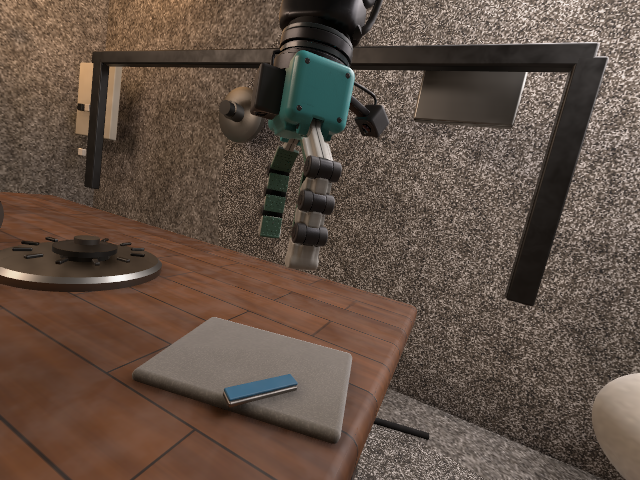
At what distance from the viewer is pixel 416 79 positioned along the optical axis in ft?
4.909

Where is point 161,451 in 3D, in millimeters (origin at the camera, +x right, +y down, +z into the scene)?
(-126, 168, 241)

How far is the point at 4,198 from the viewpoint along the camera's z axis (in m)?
1.093

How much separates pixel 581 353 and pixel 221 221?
2014mm

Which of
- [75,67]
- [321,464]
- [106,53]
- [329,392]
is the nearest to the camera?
[321,464]

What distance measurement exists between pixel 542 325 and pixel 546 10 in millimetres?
1339

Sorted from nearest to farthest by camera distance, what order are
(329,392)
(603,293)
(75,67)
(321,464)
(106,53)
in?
(321,464), (329,392), (603,293), (106,53), (75,67)

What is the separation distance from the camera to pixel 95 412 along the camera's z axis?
26.6 centimetres

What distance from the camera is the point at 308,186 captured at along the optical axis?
0.216 meters

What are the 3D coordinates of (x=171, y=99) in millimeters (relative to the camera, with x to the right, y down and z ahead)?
(-1055, -998, 2164)

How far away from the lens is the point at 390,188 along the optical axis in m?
1.577

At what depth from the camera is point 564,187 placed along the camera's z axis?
3.027ft

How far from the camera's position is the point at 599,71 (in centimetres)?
87.5

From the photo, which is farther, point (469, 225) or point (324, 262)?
point (324, 262)

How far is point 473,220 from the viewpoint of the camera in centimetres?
142.9

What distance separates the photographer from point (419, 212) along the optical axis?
1.525 meters

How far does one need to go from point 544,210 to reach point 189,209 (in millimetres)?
2023

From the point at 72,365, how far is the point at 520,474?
1.617 m

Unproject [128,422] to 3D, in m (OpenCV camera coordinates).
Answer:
(-0.165, 0.157, 0.262)

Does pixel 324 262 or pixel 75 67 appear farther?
pixel 75 67

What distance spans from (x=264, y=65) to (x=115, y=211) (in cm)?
277.0

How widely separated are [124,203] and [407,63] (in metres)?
2.332

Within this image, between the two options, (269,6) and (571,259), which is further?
(269,6)
